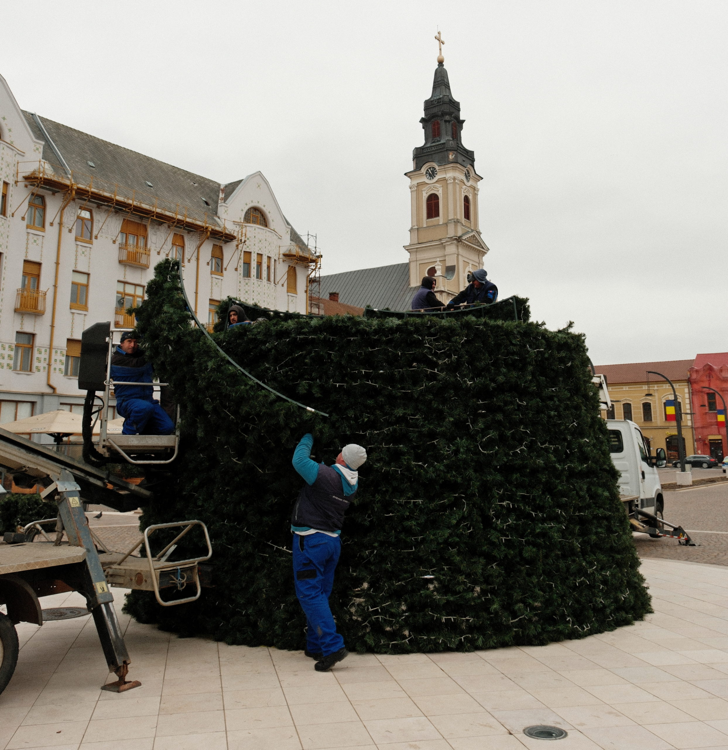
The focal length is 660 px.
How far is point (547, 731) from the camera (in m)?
4.41
